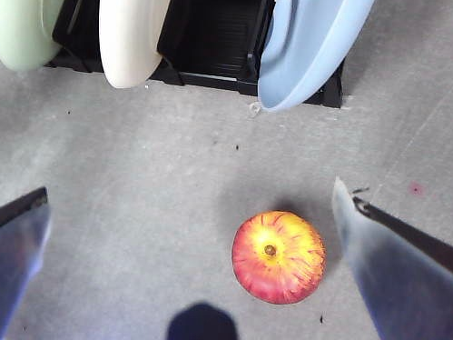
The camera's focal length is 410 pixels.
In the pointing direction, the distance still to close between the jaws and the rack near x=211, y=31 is 34.1 cm.
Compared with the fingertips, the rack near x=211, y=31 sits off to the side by 1.8 cm to the right.
